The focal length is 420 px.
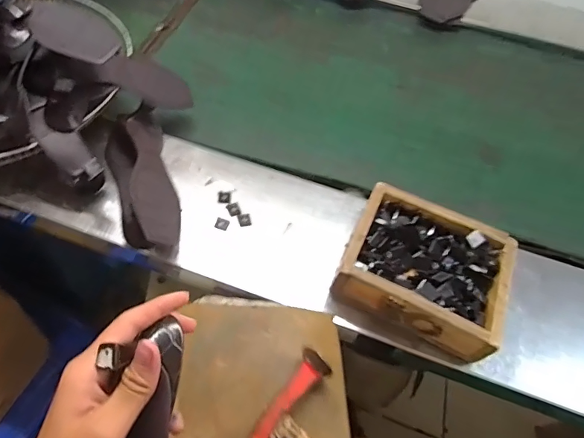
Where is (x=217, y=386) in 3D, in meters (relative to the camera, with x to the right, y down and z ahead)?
(-0.078, 0.165, 0.431)

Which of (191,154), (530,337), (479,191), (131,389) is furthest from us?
(479,191)

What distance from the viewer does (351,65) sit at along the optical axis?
2.719 ft

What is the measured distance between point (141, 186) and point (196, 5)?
589 mm

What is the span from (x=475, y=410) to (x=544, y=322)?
88.8 cm

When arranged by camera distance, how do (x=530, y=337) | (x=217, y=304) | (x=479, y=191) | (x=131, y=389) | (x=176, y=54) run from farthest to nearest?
(x=176, y=54) > (x=479, y=191) > (x=530, y=337) > (x=217, y=304) > (x=131, y=389)

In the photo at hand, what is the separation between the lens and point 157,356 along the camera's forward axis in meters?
0.28

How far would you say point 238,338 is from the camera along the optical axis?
0.46 m

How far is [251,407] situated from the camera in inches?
16.62

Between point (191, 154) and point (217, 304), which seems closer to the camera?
point (217, 304)

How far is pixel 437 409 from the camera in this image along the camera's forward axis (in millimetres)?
1271

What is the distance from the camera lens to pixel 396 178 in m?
0.72

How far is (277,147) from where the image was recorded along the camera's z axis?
2.416 feet

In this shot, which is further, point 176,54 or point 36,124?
point 176,54

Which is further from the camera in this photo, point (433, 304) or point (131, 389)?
point (433, 304)

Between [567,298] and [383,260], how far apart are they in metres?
0.25

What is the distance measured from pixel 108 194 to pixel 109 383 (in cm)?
34.8

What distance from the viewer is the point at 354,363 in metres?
1.02

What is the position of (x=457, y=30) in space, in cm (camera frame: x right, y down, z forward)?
(36.0, -41.8, 93.6)

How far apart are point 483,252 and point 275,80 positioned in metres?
0.46

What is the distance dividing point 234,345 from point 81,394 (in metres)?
0.20

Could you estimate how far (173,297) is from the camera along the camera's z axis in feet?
1.02

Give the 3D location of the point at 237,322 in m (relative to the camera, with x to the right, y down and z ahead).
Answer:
(-0.063, 0.110, 0.467)
